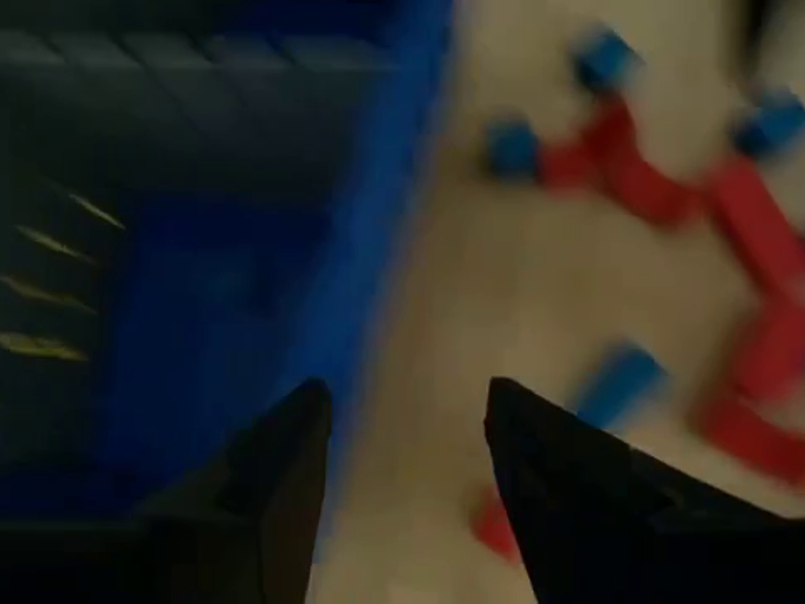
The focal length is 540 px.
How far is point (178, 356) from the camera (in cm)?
38.1
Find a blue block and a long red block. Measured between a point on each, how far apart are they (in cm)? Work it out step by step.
Blue block: pixel (629, 378), depth ≈ 32.7 cm
Long red block: pixel (779, 353), depth ≈ 30.2 cm
Offset in the image plane ≈ 7.4 cm
Depth offset = 32.7 - 30.2 = 2.5 cm
Distance = √(offset in the image plane² + depth offset²) = √(7.4² + 2.5²) = 7.8 cm
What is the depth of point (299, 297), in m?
0.376
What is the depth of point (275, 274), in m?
0.381
